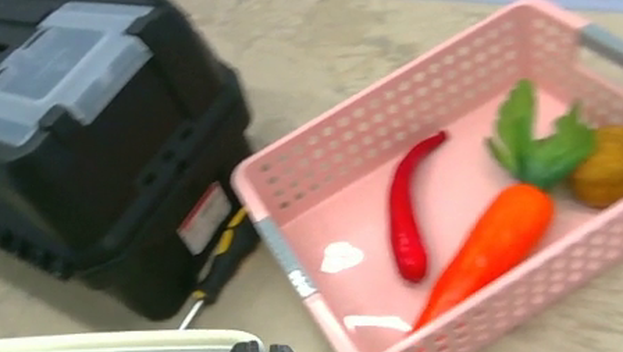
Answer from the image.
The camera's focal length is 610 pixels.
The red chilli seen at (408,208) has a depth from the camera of 18.9 inches.
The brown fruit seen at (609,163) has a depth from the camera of 17.1 inches.
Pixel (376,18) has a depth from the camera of 28.1 inches.
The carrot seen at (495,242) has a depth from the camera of 16.8 inches.
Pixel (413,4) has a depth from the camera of 27.9 inches.
